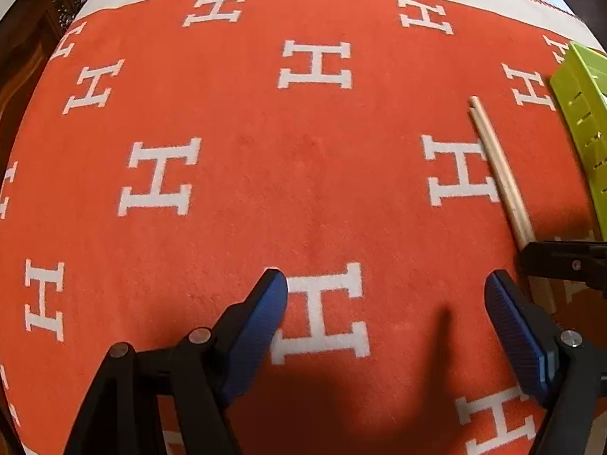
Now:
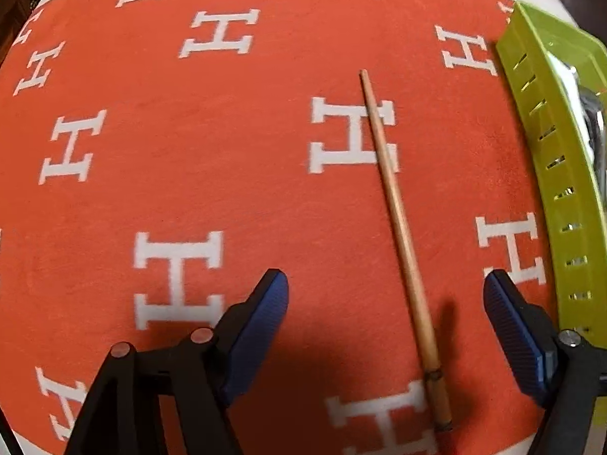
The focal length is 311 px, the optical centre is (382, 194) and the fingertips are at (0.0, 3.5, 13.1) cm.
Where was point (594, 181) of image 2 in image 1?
out of view
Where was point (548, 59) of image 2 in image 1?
[602, 99]
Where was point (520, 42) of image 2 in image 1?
[576, 81]
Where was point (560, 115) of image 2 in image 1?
out of view
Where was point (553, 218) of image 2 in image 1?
out of view
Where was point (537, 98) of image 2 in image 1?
[593, 132]
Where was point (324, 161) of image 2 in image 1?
[442, 195]
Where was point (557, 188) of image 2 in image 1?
out of view
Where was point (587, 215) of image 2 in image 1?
out of view
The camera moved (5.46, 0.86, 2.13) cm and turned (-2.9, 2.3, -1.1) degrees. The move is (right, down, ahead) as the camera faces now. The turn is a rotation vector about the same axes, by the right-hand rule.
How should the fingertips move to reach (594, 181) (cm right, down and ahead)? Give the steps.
In image 1: out of view, so can't triangulate
Estimated depth ~ 13.9 cm
Right of the camera ~ 11.4 cm
Down from the camera ~ -0.7 cm
Offset = (right, down, depth) - fingertips = (11.4, -0.7, 13.9) - (0.0, 3.5, 13.1) = (11.4, -4.2, 0.8) cm
Between the fingers? no
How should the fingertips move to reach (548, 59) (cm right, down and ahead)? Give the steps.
In image 1: (602, 99)
Lens distortion: too large to triangulate
Estimated depth ~ 16.6 cm
Right of the camera ~ 10.7 cm
Down from the camera ~ -8.7 cm
Offset = (right, down, depth) - fingertips = (10.7, -8.7, 16.6) - (0.0, 3.5, 13.1) = (10.7, -12.2, 3.5) cm
Between the fingers? no
